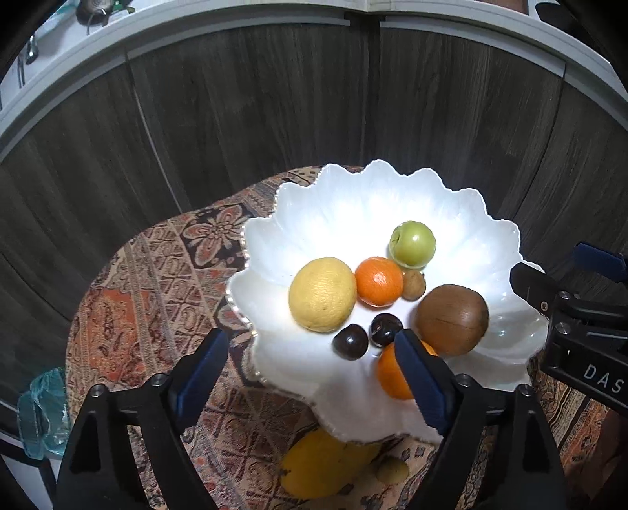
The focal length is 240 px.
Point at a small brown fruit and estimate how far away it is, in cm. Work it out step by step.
Position in the image: (414, 285)
Edges: (413, 301), (415, 269)
Size in pixels = √((415 − 413)² + (301 − 269)²) = 32 px
Real size ≈ 2.9 cm
Distance = focal length × real size ÷ size in pixels = 240 × 2.9 ÷ 32 = 21.8 cm
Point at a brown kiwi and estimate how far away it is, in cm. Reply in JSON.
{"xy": [451, 320], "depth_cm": 15.3}
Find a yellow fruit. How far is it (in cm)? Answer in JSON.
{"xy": [326, 467], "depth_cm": 11.5}
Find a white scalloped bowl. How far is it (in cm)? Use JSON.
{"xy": [353, 204], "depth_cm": 26.8}
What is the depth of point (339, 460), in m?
0.119
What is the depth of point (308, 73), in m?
0.340
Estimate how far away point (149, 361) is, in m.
0.188
